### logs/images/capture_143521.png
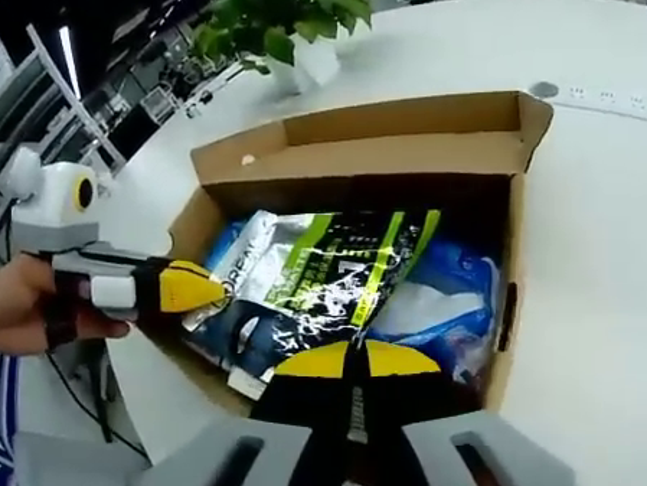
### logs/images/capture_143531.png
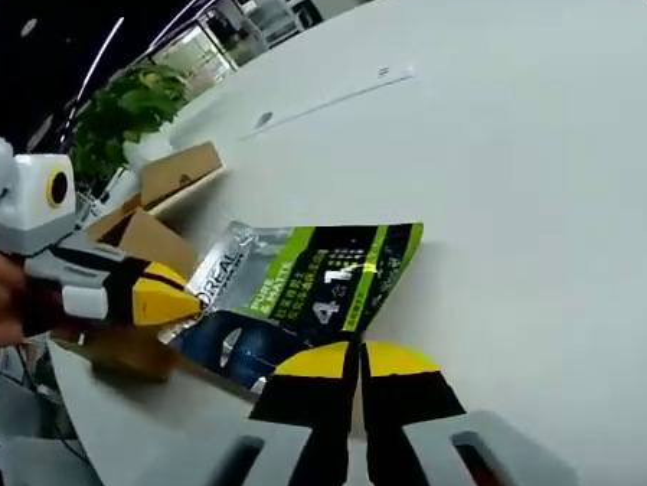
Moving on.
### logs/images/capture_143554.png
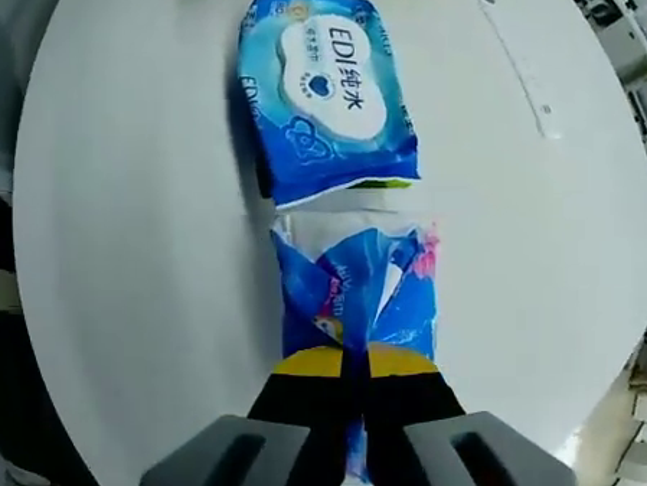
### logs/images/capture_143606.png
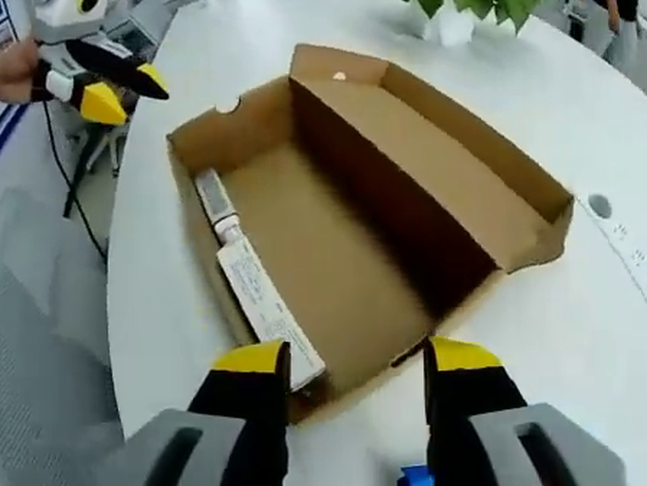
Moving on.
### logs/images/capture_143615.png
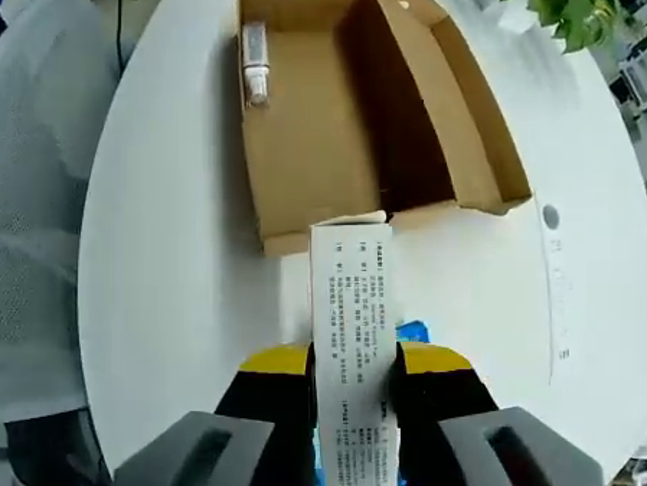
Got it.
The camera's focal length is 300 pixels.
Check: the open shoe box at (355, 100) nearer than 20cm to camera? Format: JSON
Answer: {"estimate": false}
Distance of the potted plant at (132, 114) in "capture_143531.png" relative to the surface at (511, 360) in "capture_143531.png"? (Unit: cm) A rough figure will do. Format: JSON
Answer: {"estimate_cm": 79}
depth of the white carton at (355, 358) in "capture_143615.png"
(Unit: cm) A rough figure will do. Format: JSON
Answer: {"estimate_cm": 9}
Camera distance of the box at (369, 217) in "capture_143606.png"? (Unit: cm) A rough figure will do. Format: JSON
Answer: {"estimate_cm": 29}
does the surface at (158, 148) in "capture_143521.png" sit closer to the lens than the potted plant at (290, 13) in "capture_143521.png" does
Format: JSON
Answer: {"estimate": false}
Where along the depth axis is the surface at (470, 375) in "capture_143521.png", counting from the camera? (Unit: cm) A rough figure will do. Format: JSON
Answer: {"estimate_cm": 12}
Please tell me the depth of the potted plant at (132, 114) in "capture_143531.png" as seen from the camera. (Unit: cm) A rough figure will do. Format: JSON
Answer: {"estimate_cm": 57}
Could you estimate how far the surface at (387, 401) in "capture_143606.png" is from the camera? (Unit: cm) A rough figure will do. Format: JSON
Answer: {"estimate_cm": 21}
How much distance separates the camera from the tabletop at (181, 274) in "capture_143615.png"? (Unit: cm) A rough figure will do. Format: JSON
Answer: {"estimate_cm": 26}
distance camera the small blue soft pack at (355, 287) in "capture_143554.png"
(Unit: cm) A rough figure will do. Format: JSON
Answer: {"estimate_cm": 12}
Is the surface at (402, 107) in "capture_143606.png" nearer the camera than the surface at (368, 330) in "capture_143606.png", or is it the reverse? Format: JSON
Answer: {"estimate": "surface at (368, 330) in \"capture_143606.png\""}
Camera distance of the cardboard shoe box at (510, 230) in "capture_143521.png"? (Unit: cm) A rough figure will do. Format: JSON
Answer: {"estimate_cm": 12}
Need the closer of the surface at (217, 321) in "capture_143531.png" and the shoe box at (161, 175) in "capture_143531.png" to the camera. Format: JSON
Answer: {"estimate": "surface at (217, 321) in \"capture_143531.png\""}
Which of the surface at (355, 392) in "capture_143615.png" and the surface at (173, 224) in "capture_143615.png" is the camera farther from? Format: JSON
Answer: {"estimate": "surface at (173, 224) in \"capture_143615.png\""}
